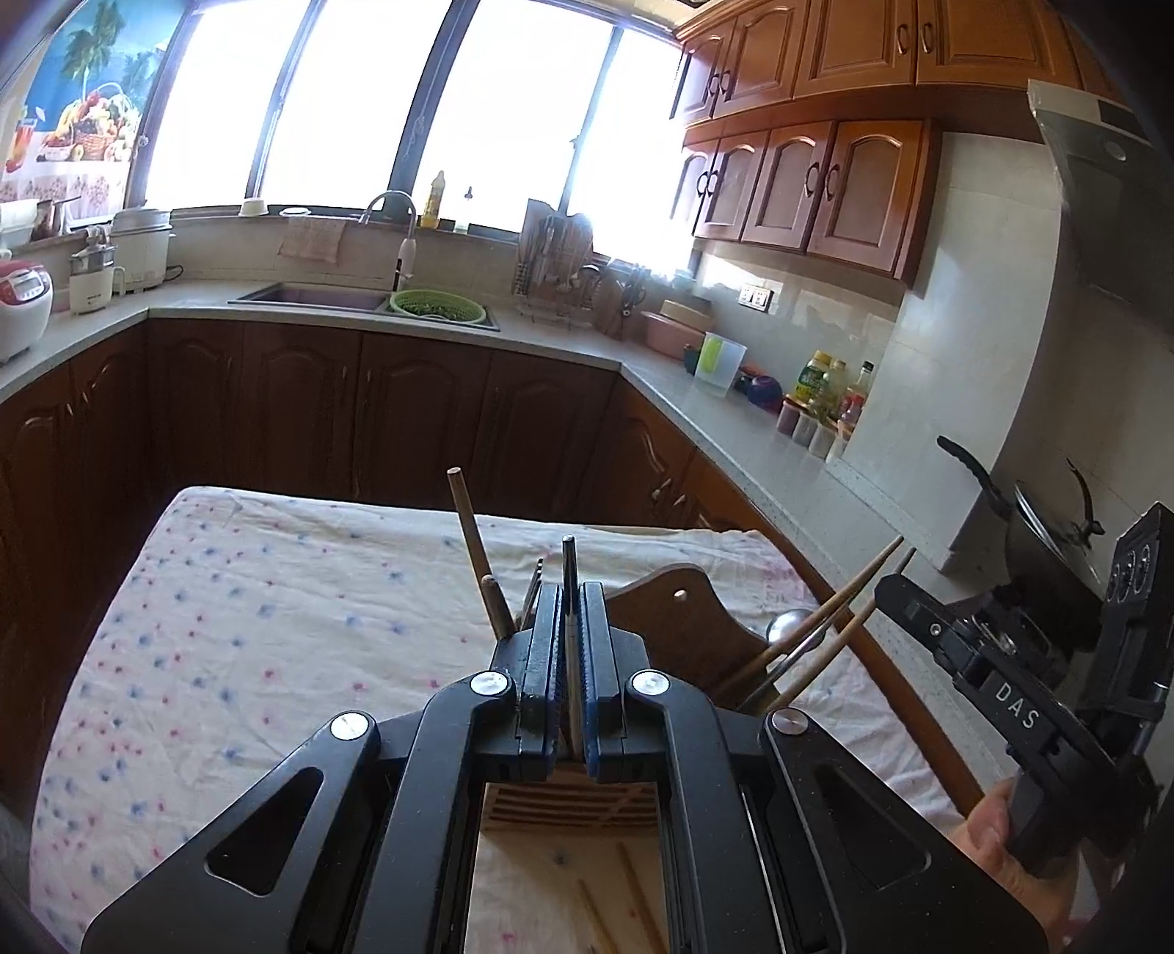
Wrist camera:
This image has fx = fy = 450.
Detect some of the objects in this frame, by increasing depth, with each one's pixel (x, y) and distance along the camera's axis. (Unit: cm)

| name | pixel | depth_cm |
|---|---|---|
| clear plastic container | [819, 445] | 95.1 |
| clear plastic container | [806, 426] | 98.9 |
| clear plastic container | [789, 417] | 103.3 |
| clear plastic container | [720, 358] | 115.5 |
| green plastic basket | [455, 308] | 128.2 |
| silver faucet | [407, 250] | 129.6 |
| pink plastic container | [668, 337] | 153.2 |

